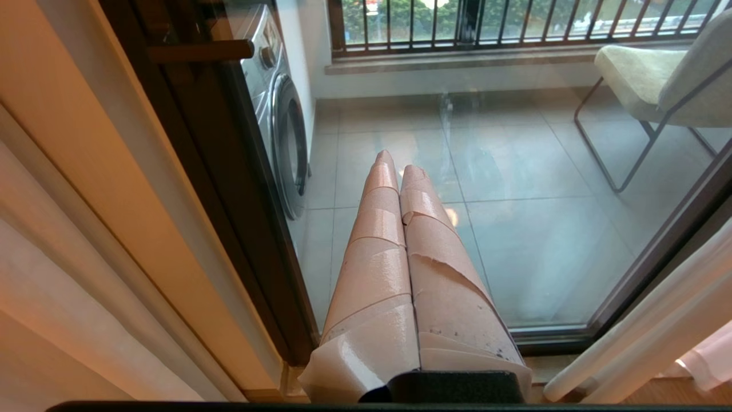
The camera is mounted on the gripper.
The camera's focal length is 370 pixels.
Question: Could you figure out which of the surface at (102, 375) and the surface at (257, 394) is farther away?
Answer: Farther: the surface at (257, 394)

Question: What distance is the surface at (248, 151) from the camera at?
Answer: Looks like 68.6 cm.

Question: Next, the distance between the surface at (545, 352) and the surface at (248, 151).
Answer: Roughly 86.8 cm in a straight line.

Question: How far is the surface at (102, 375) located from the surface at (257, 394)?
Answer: It comes to 51.7 cm.

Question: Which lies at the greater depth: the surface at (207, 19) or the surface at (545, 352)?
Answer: Looks like the surface at (545, 352).

